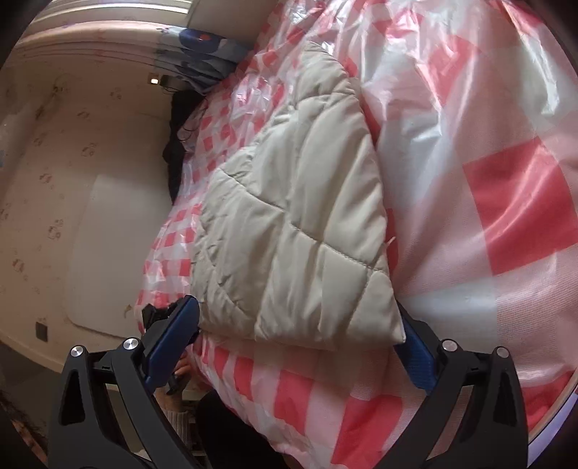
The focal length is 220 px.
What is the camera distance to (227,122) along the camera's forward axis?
80.7 centimetres

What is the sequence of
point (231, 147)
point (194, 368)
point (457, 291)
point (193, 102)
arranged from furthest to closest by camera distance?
point (193, 102)
point (231, 147)
point (194, 368)
point (457, 291)

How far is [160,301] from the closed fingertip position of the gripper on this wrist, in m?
0.669

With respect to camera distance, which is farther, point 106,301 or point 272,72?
point 106,301

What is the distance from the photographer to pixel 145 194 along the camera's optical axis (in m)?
1.051

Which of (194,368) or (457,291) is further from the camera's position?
(194,368)

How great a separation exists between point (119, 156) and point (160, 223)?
0.539 meters

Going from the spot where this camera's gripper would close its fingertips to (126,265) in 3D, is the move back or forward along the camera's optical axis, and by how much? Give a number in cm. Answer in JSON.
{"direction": "forward", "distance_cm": 77.5}

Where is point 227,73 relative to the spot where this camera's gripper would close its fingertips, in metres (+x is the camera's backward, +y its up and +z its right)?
(-0.699, 0.798, -0.283)

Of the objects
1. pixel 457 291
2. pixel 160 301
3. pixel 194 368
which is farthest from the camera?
pixel 160 301

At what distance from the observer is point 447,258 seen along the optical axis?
0.109 metres

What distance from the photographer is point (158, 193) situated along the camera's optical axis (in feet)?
3.578

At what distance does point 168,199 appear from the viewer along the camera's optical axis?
1.107 metres

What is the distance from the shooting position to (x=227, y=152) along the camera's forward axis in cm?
78.4

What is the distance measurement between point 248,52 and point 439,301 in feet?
3.561

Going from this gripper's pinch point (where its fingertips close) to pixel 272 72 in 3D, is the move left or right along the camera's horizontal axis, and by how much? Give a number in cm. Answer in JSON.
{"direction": "left", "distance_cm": 4.5}

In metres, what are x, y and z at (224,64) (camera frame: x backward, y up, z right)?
(-0.783, 0.787, -0.290)

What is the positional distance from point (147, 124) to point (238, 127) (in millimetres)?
966

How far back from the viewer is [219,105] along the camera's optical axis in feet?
2.708

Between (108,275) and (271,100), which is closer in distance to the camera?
(271,100)

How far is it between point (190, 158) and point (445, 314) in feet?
3.572

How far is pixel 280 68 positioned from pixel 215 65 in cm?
53.5

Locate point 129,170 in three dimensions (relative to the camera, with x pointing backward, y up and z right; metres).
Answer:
(-1.032, 0.379, -0.927)

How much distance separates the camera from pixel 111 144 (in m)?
0.987

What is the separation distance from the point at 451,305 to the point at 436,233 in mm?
45

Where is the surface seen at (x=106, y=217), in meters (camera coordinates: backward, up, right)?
(-0.905, 0.093, -0.967)

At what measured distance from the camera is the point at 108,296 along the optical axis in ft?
2.656
